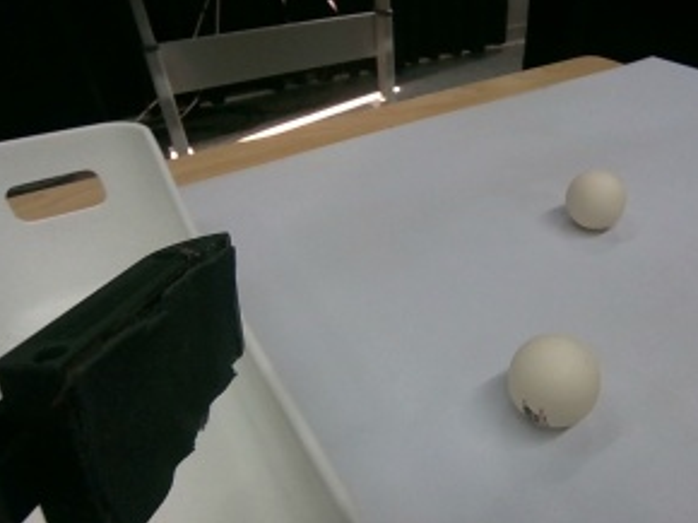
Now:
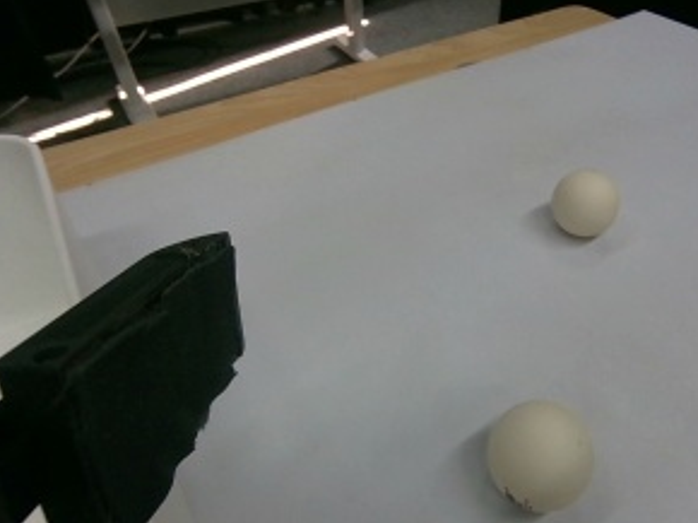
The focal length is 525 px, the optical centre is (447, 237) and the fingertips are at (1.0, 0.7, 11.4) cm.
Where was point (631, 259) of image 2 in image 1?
[639, 247]
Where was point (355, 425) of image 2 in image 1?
[391, 367]
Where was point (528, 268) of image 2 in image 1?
[544, 253]
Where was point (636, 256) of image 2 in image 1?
[644, 245]
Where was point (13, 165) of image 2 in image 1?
[128, 147]
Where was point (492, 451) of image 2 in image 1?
[511, 379]
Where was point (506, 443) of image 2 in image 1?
[523, 363]
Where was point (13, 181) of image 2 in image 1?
[127, 161]
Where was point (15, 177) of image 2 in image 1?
[129, 157]
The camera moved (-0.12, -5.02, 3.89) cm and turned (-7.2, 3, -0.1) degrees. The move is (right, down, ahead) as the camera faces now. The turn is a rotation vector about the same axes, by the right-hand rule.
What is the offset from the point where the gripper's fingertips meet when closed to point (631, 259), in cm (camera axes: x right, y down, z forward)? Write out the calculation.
Same point in image 1: (639, 247)
Lens distortion: small
With the camera's turn undone = (639, 247) rotated by (7.2, -3, 0.1) degrees = (609, 182)
Shift in y = 182 − 259 = -77 px
Pixels from centre = 182 − 237 = -55 px
Depth = (focal length × move down − pixels from centre × move ahead) ÷ shift = (525 × (-5.02) − (-55) × 3.89) ÷ (-77) = (-2635.5 − (-213.95)) ÷ (-77) = -2421.55 ÷ (-77) = 31.4 cm
Right of the camera = (x − centre x) × depth ÷ focal length = (631 − 447) × 31.4 ÷ 525 = 11.0 cm
Down from the camera = (y − centre y) × depth ÷ focal length = (259 − 237) × 31.4 ÷ 525 = 1.3 cm
From the fingertips = (right, down, depth) − fingertips = (11.0, 1.3, 31.4) − (1.0, 0.7, 11.4) = (10.0, 0.6, 20.0) cm
Would closing now pinch that exact spot? no
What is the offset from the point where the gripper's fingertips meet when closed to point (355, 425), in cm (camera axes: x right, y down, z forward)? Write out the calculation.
Same point in image 1: (391, 367)
Lens distortion: small
With the camera's turn undone = (391, 367) rotated by (7.2, -3, 0.1) degrees = (364, 299)
Shift in y = 299 − 425 = -126 px
Pixels from centre = 299 − 237 = 62 px
Depth = (focal length × move down − pixels from centre × move ahead) ÷ shift = (525 × (-5.02) − 62 × 3.89) ÷ (-126) = (-2635.5 − 241.18) ÷ (-126) = -2876.68 ÷ (-126) = 22.8 cm
Right of the camera = (x − centre x) × depth ÷ focal length = (355 − 447) × 22.8 ÷ 525 = -4.0 cm
Down from the camera = (y − centre y) × depth ÷ focal length = (425 − 237) × 22.8 ÷ 525 = 8.2 cm
From the fingertips = (right, down, depth) − fingertips = (-4.0, 8.2, 22.8) − (1.0, 0.7, 11.4) = (-5.0, 7.5, 11.4) cm
Would closing now pinch that exact spot? no
